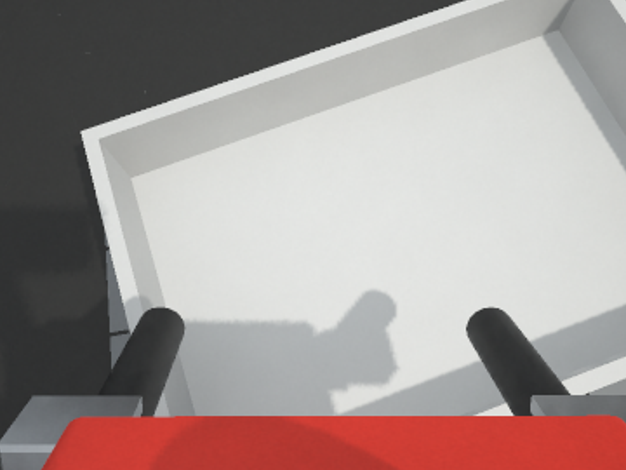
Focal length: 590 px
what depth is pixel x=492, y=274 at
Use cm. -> Around 25.3 cm
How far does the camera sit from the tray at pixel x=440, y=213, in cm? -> Around 26.3 cm
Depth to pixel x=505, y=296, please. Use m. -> Around 0.250 m
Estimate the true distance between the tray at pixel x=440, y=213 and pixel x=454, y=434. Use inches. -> Around 6.6 in
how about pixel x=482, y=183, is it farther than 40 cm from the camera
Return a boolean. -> False
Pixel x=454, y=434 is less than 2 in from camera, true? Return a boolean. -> False
